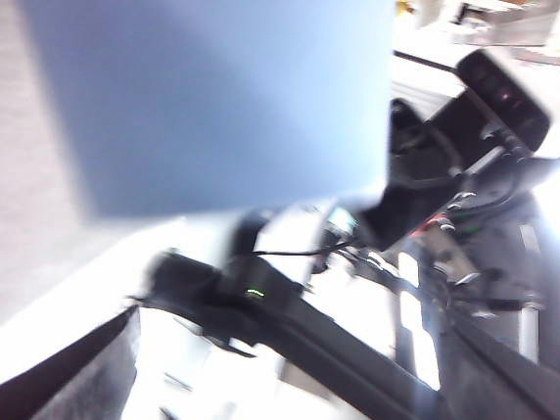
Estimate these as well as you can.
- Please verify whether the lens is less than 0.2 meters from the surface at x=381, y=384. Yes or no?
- no
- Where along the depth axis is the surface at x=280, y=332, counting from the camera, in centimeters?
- 49.6 centimeters
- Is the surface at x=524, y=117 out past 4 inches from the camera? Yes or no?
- yes
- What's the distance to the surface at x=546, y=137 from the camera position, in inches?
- 8.9 inches
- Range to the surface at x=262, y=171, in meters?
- 0.140 meters
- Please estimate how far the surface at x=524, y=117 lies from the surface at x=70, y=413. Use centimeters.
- 23.7 centimeters
